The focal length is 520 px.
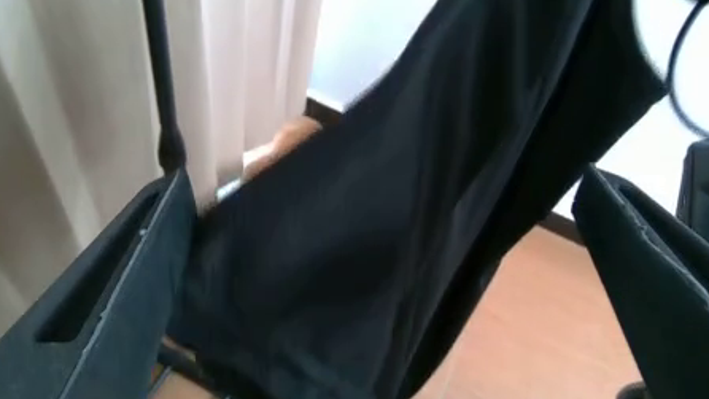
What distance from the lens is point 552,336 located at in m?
1.451

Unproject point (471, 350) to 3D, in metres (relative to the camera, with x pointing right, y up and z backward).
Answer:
(0.317, -0.411, -1.392)

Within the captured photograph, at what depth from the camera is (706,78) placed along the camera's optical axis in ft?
4.156

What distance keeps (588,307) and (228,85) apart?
3.953 feet

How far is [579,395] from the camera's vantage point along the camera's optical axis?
4.403 feet

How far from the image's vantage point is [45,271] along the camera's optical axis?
2.961ft

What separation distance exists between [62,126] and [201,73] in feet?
0.882

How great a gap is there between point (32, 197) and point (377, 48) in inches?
44.04

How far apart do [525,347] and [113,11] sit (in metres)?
1.265

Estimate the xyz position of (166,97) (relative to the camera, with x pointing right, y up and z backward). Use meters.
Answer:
(-0.201, 0.108, -0.547)

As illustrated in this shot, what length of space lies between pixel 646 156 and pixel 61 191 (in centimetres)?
140.8

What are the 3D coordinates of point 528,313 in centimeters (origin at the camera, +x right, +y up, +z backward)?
(50.4, -33.3, -148.8)

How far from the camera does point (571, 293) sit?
1552 millimetres

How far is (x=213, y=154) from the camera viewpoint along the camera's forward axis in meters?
1.125

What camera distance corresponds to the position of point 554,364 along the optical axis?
54.80 inches

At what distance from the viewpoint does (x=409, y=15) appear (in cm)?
150.6

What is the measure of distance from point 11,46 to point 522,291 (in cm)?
137.6

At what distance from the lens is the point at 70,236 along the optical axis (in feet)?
2.986
